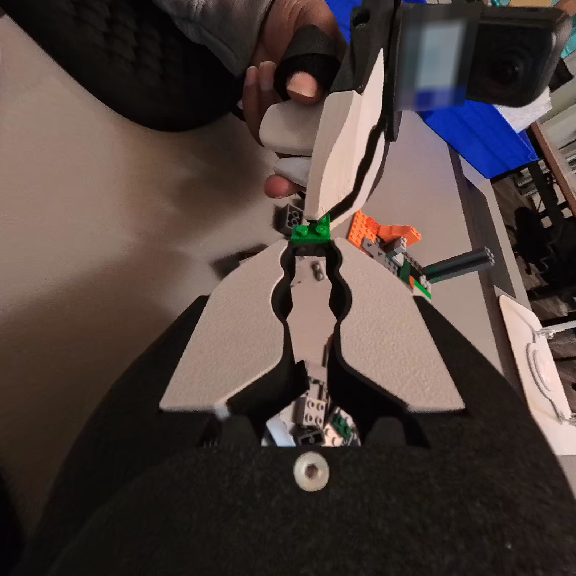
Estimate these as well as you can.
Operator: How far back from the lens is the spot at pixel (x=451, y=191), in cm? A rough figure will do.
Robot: about 50 cm
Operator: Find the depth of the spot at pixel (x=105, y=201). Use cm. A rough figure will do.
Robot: about 17 cm
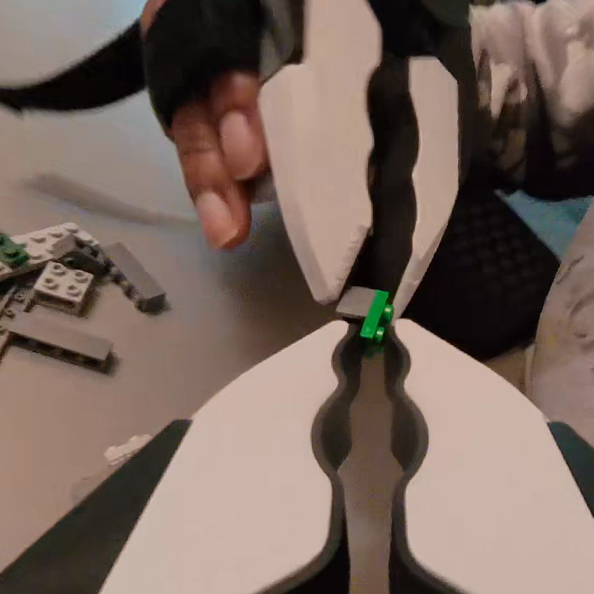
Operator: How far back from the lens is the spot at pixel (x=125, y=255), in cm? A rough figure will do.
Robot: about 25 cm
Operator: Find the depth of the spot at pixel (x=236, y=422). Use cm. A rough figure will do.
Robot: about 9 cm
